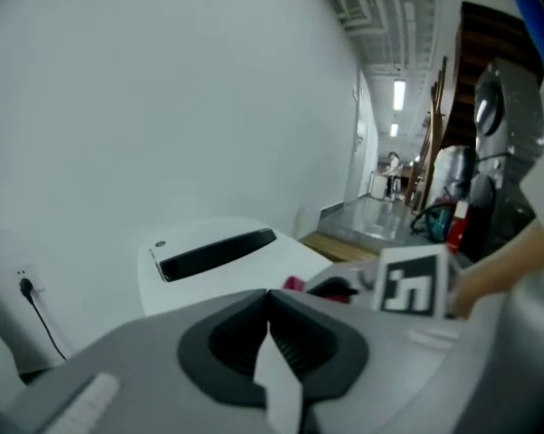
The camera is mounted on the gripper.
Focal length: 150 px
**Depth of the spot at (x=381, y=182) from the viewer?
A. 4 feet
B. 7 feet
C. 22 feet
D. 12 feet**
D.

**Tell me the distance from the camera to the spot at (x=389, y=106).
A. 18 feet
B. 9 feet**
B.

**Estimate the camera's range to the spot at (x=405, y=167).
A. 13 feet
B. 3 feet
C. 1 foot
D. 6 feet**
A.

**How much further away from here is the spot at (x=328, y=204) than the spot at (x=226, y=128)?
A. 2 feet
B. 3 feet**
B.

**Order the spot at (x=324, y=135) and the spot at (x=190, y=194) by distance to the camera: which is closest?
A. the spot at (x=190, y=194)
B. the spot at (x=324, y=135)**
A.

